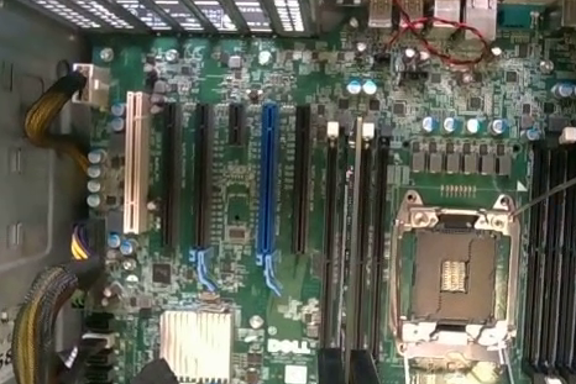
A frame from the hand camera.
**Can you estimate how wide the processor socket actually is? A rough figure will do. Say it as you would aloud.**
eight centimetres

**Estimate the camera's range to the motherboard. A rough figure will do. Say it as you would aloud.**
thirty centimetres

